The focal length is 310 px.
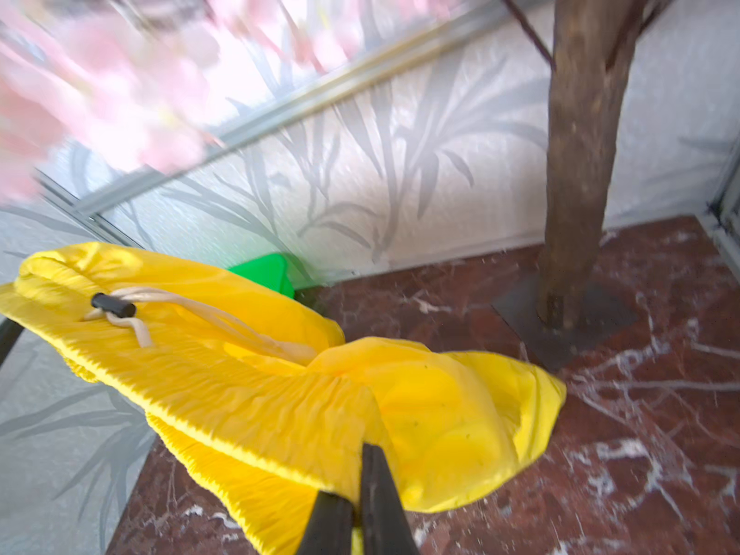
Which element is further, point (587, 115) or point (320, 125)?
point (320, 125)

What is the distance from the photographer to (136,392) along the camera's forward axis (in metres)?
0.114

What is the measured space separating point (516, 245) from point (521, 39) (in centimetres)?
32.4

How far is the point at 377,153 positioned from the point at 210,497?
0.689 metres

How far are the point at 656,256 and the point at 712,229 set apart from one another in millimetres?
87

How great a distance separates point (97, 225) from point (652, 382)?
3.641 feet

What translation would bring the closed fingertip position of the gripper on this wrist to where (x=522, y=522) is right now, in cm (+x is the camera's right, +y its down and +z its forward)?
(19.5, 23.7, 30.4)

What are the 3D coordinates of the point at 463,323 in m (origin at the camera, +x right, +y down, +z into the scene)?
(0.169, 0.079, 0.578)

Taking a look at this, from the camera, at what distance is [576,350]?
1.559ft

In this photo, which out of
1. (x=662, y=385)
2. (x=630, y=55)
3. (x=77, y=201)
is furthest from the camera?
(x=77, y=201)

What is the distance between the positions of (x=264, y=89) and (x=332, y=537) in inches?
21.83

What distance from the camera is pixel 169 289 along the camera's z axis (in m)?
0.255

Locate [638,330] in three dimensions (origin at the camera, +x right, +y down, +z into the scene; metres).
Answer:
(0.383, 0.071, 0.461)

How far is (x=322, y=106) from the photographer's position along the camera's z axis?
495mm

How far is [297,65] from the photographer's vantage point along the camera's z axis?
1.482 ft

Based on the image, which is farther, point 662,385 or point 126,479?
point 126,479

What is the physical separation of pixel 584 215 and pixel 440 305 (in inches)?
12.15

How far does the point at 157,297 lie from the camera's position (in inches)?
8.12

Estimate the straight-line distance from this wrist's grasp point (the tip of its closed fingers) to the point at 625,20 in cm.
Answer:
29.8

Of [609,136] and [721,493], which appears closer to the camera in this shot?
[609,136]

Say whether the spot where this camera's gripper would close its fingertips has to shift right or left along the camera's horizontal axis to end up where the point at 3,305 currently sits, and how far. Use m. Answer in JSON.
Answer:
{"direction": "left", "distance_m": 0.271}

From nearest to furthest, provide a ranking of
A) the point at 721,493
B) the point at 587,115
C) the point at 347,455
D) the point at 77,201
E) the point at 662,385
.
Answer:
the point at 347,455
the point at 587,115
the point at 721,493
the point at 662,385
the point at 77,201

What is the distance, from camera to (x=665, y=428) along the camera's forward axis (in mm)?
395

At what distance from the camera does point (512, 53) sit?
42.1 cm

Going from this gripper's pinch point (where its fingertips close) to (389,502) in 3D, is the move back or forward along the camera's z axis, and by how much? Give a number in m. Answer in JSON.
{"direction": "back", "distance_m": 0.026}

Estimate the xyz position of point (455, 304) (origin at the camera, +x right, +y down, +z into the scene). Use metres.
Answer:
(0.162, 0.048, 0.607)

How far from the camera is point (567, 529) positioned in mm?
380
